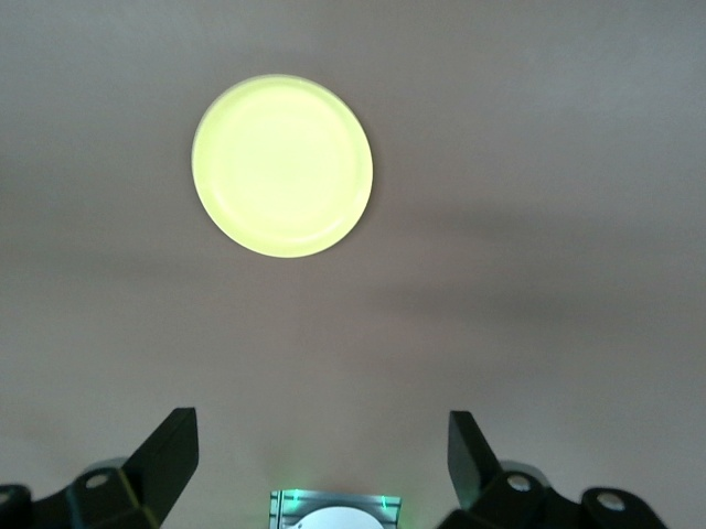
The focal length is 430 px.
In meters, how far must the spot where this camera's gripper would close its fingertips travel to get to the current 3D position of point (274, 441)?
0.47

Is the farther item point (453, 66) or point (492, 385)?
point (492, 385)

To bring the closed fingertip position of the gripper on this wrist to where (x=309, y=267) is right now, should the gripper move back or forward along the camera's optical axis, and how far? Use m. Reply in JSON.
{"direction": "forward", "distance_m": 0.334}

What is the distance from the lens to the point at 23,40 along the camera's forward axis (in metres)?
0.41

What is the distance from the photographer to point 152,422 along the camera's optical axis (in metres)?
0.57

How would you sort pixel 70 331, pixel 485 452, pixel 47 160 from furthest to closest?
pixel 70 331 → pixel 47 160 → pixel 485 452

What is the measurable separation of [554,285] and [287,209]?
0.33m

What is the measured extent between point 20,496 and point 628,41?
55.7cm

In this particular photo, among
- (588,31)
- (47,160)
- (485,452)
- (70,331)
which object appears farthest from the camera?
(70,331)

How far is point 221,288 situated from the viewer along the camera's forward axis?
505mm

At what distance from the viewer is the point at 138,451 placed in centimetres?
12.0

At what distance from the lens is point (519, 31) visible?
419mm

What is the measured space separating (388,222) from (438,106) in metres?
0.13

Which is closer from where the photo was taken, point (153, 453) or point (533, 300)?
point (153, 453)

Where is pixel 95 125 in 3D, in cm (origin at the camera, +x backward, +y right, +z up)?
(-43.9, -27.0, 14.7)

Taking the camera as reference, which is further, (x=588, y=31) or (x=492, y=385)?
(x=492, y=385)

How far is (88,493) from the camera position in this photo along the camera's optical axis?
10.0 centimetres

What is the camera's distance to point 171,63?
1.383 feet

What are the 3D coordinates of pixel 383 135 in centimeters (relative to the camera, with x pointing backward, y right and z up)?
(-45.0, 2.9, 13.8)

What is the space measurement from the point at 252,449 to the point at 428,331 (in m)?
0.29

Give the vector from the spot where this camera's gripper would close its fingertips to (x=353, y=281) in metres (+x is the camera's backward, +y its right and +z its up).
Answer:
(-0.341, 0.008, 0.042)

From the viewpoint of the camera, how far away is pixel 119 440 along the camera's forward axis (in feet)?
1.89

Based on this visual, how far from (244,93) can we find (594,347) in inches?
20.24

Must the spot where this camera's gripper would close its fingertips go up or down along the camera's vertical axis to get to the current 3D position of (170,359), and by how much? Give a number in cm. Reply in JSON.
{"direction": "down", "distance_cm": 5.8}

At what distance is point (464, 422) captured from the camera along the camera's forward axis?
134 millimetres

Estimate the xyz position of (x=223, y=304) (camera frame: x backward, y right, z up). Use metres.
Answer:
(-0.512, -0.159, -0.046)

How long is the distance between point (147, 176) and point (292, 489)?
0.47m
